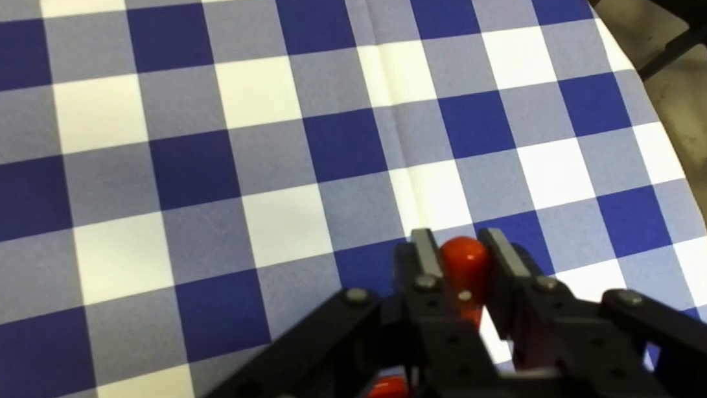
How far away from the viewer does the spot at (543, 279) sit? 0.130 m
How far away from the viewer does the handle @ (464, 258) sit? 0.152 m
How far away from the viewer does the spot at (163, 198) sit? 0.268 m
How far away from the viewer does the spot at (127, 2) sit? 0.295 m
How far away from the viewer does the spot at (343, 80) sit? 0.304 m
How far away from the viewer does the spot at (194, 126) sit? 0.282 m
